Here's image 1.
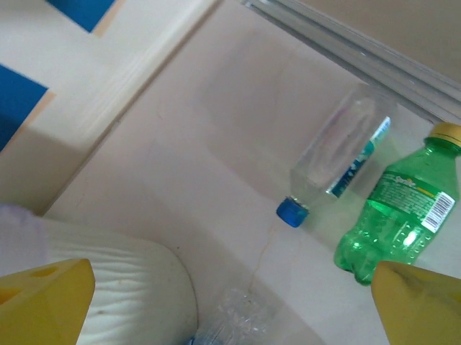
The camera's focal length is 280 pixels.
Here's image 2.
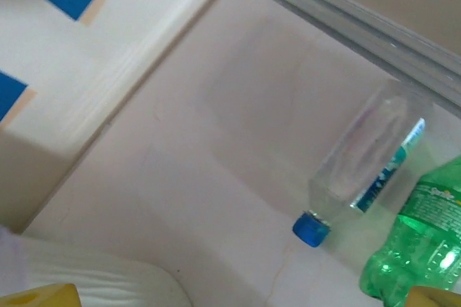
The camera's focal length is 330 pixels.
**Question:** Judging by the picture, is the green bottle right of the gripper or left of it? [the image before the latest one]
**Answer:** right

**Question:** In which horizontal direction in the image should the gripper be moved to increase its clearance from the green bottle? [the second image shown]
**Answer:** left

